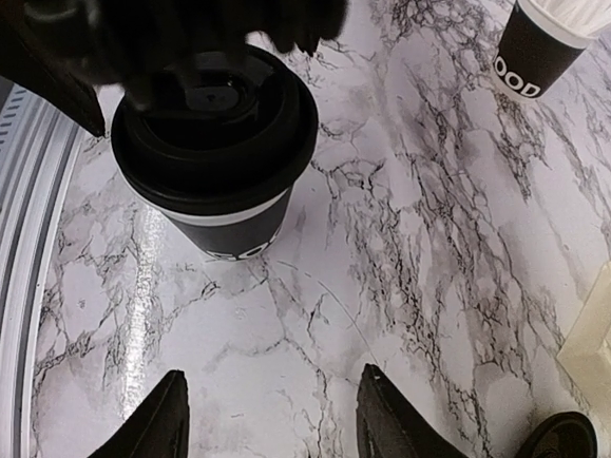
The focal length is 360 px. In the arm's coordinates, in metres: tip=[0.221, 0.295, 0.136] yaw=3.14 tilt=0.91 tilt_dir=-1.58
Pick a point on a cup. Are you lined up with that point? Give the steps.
Cup: pixel (538, 48)
Going straight down, the gripper lands at: (269, 379)
Gap right in the image: about 0.238 m
Gap up in the image: about 0.227 m
Image right, in the arm's axes = (cos(yaw), sin(yaw)) = (cos(3.14), sin(3.14)) = (-1.000, 0.002)
Image up, in the arm's axes = (-sin(yaw), cos(yaw)) = (-0.002, -1.000)
Move = gap right * image right + gap up * image up = 0.238 * (-1.000, 0.002) + 0.227 * (-0.002, -1.000) = (-0.238, -0.227) m
New position = tip + move = (0.221, 0.295) + (-0.238, -0.227) = (-0.017, 0.068) m
Length of the move = sqrt((-0.238)^2 + (-0.227)^2) = 0.329 m
Lined up (within 0.02 m)? 0.329 >= 0.02, so no
